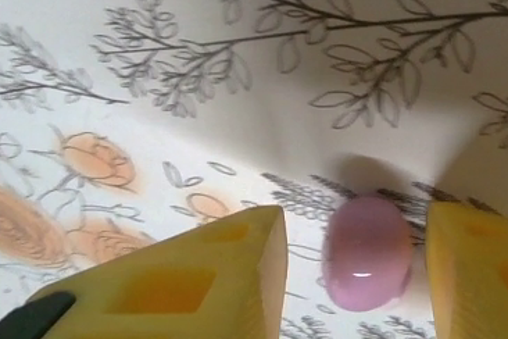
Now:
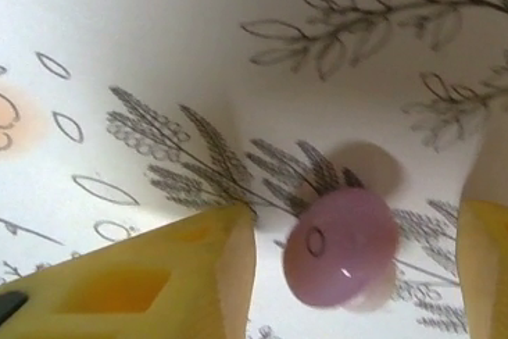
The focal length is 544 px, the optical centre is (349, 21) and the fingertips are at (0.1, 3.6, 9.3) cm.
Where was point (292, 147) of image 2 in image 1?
[412, 189]
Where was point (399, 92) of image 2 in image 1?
[465, 118]
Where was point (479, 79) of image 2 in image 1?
out of view
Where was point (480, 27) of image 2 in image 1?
[492, 37]
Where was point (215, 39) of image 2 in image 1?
[300, 119]
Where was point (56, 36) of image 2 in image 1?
[212, 148]
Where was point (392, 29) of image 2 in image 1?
[418, 67]
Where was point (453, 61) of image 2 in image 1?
[492, 76]
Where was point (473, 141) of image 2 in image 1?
out of view
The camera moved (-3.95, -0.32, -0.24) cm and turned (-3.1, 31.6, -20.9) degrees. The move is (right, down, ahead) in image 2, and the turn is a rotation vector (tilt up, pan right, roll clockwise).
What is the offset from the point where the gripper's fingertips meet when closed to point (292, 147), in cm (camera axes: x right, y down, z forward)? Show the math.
In image 1: (412, 189)
Lens distortion: small
With the camera's turn undone = (412, 189) rotated by (3.1, -31.6, 20.9) degrees = (34, 129)
Parallax in x = 34 - 292 = -258 px
Pixels from centre = 34 - 349 = -315 px
Depth = (focal length * move right - pixels from centre * move ahead) / parallax = (544 * (-3.95) - (-315) * (-0.24)) / (-258) = (-2148.8 - 75.6) / (-258) = -2224.4 / (-258) = 8.6 cm
Right of the camera = (x - centre x) * depth / focal length = (292 - 349) * 8.6 / 544 = -0.9 cm
Down from the camera = (y - centre y) * depth / focal length = (147 - 21) * 8.6 / 544 = 2.0 cm
Offset = (right, down, depth) - fingertips = (-0.9, 2.0, 8.6) - (0.1, 3.6, 9.3) = (-1.0, -1.6, -0.7) cm
Between the fingers? maybe
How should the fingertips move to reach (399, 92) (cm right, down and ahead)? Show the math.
In image 1: (465, 118)
Lens distortion: small
With the camera's turn undone = (465, 118) rotated by (3.1, -31.6, 20.9) degrees = (123, 71)
Parallax in x = 123 - 399 = -276 px
Pixels from centre = 123 - 349 = -226 px
Depth = (focal length * move right - pixels from centre * move ahead) / parallax = (544 * (-3.95) - (-226) * (-0.24)) / (-276) = (-2148.8 - 54.24) / (-276) = -2203.04 / (-276) = 8.0 cm
Right of the camera = (x - centre x) * depth / focal length = (399 - 349) * 8.0 / 544 = 0.7 cm
Down from the camera = (y - centre y) * depth / focal length = (92 - 21) * 8.0 / 544 = 1.0 cm
Offset = (right, down, depth) - fingertips = (0.7, 1.0, 8.0) - (0.1, 3.6, 9.3) = (0.6, -2.6, -1.3) cm
Between the fingers? no
